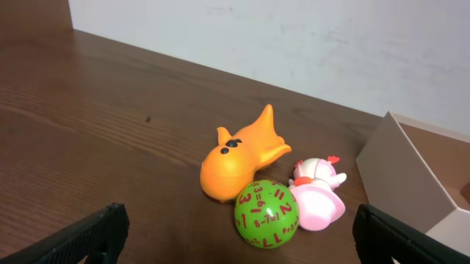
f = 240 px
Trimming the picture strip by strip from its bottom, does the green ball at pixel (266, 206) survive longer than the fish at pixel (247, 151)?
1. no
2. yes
1
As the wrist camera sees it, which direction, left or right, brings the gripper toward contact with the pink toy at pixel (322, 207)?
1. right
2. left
1
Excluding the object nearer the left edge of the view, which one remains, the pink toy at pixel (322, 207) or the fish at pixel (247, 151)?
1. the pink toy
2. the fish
1
